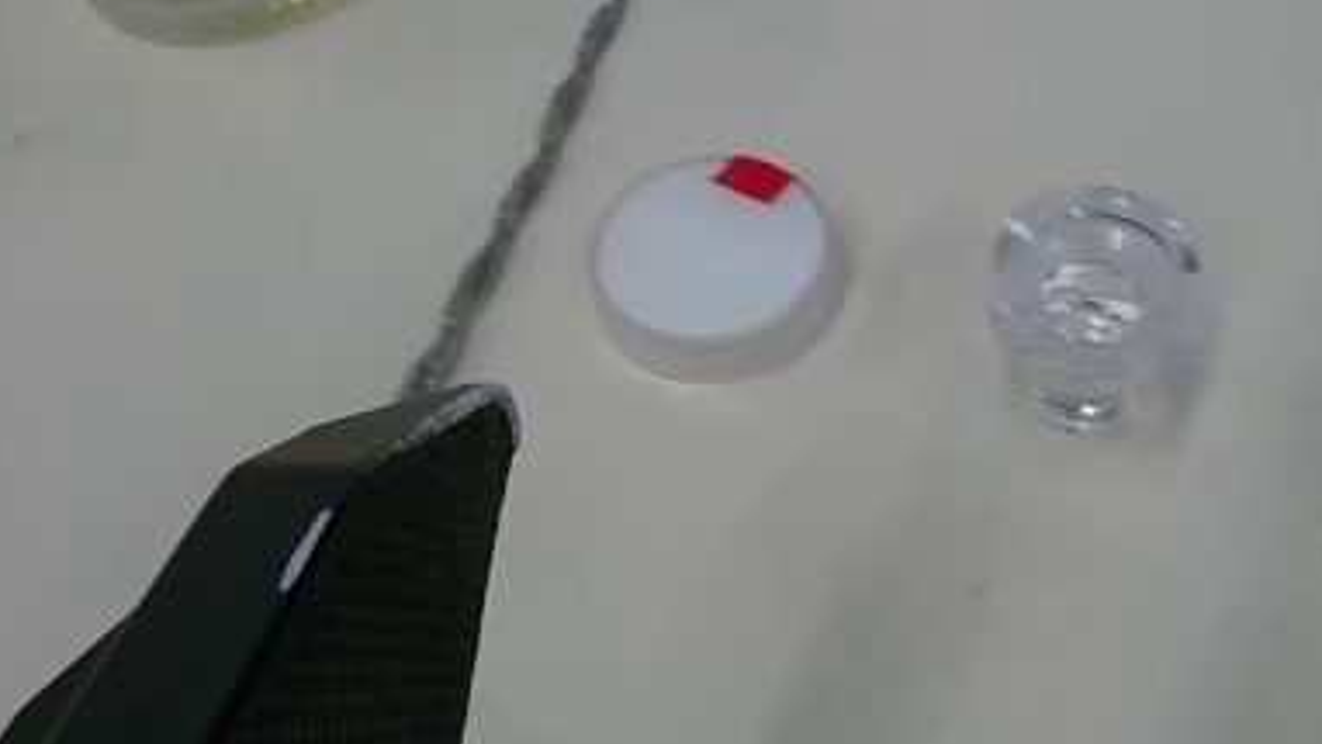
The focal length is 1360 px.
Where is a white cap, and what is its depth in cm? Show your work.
Pixel: (718, 257)
Opposite edges: (601, 299), (836, 240)
Span in the image = √((836 − 601)² + (299 − 240)²) = 242 px
Physical span ≈ 3.7 cm
Depth = focal length × physical span / span in the image = 1360 × 3.7 / 242 = 20.8 cm
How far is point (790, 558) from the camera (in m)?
0.19
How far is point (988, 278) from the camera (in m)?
0.22
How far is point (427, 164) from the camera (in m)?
0.24
